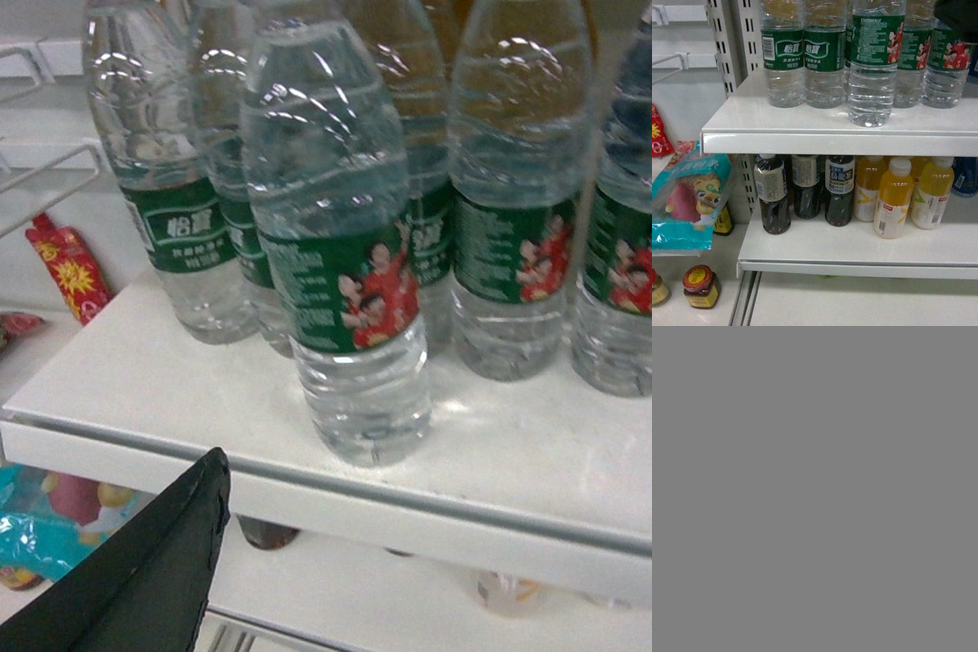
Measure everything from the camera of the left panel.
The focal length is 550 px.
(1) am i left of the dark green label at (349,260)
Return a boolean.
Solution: false
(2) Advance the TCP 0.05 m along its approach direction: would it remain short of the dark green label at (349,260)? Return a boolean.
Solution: true
